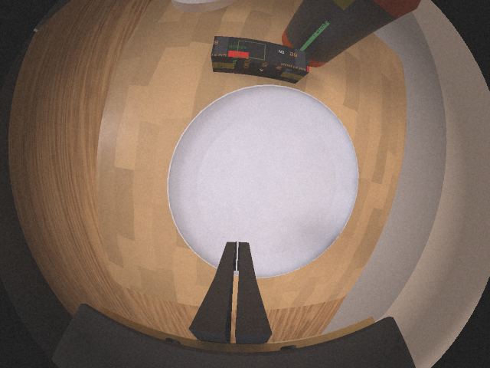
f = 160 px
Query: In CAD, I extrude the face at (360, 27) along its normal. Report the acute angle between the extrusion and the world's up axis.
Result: 90 degrees
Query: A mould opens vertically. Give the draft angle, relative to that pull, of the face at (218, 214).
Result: 90 degrees
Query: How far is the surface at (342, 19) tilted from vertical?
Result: 0 degrees
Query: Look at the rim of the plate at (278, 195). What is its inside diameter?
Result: 8 inches
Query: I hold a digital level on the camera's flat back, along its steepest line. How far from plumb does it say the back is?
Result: 76 degrees
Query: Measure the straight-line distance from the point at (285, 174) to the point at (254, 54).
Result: 5 inches
